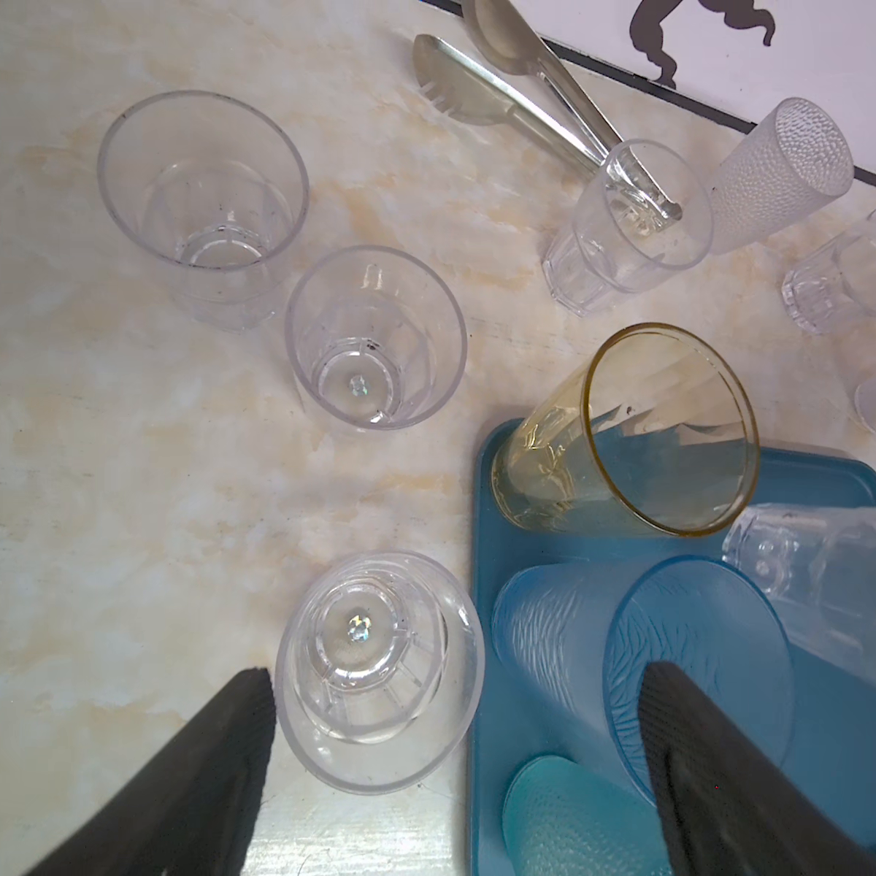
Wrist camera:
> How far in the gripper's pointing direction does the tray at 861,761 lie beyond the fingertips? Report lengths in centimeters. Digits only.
15.1
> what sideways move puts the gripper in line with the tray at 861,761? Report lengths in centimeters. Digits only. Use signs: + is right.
+30.0
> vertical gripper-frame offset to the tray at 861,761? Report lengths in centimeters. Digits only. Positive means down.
+28.3
